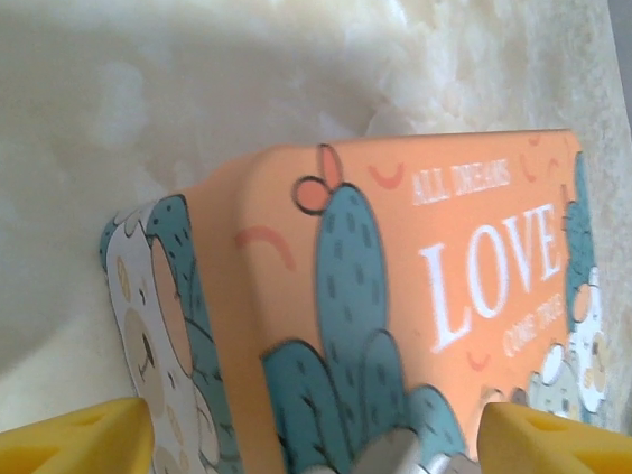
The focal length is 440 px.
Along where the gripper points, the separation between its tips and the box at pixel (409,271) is 1.5 centimeters.
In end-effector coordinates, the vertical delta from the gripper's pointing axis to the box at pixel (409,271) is 2.9 centimeters up.
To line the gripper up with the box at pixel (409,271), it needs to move 2.0 centimeters to the right.
